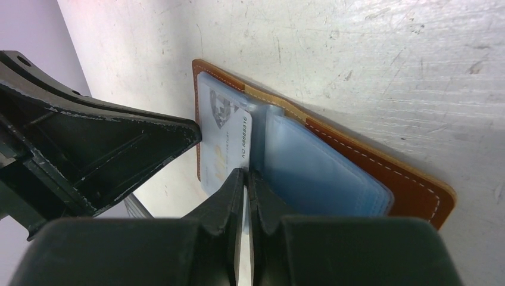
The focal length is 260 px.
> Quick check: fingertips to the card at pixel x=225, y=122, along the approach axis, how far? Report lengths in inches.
0.9 inches.
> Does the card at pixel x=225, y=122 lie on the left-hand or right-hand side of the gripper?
Left.
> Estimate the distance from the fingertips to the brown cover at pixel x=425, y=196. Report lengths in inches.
3.5 inches.
